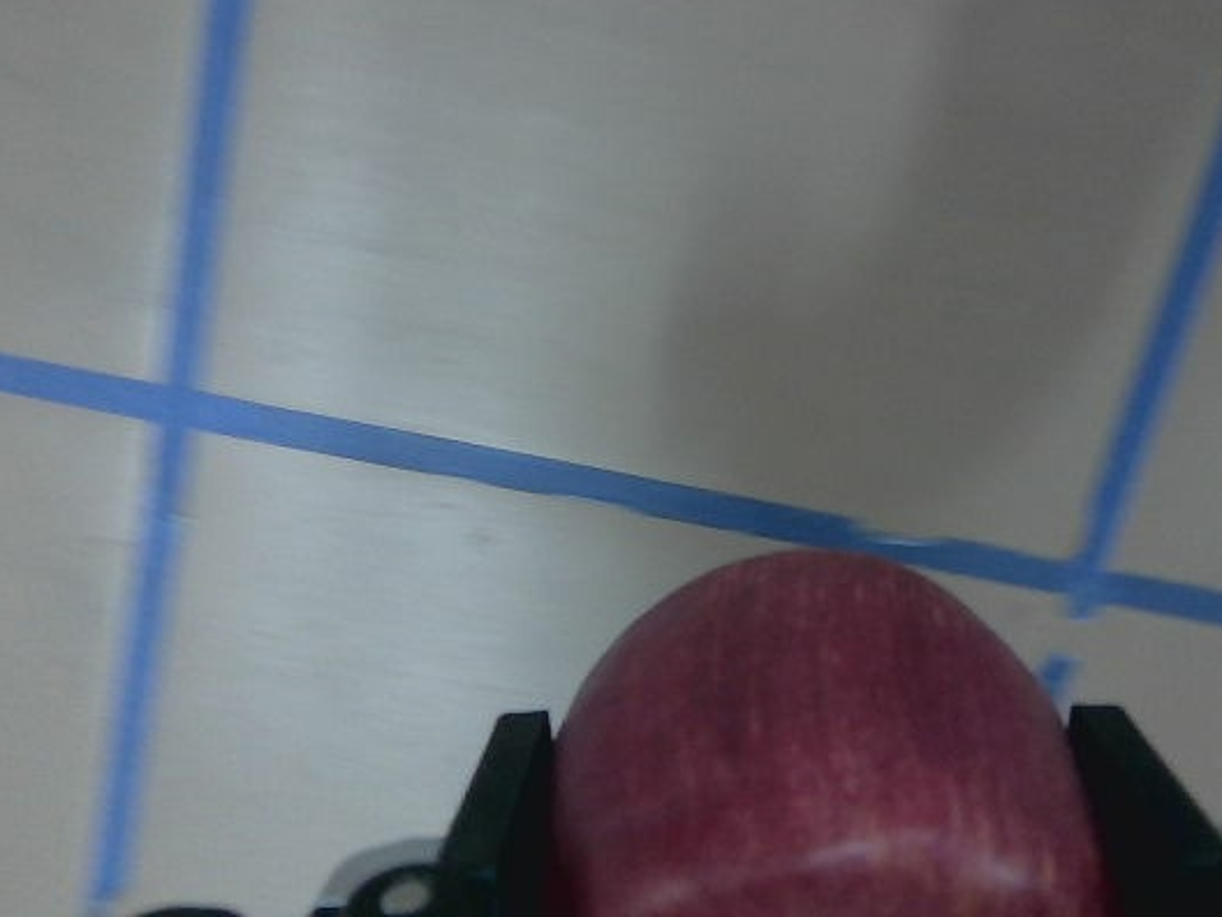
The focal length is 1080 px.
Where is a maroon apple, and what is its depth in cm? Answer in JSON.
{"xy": [806, 737], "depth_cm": 12.5}
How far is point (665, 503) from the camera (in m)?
0.29
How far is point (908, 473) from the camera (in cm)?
29.3
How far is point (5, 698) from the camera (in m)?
0.30
